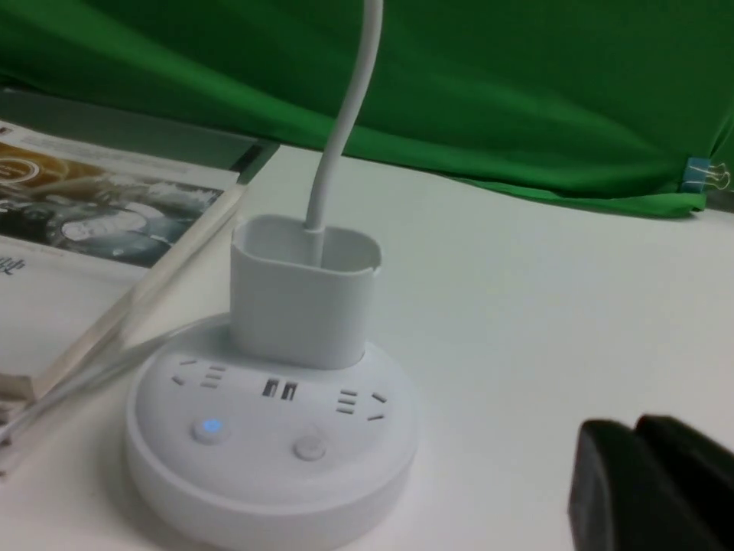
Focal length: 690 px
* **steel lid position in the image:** can't see any steel lid
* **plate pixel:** not in view
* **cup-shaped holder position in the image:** 303,290
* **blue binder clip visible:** YES
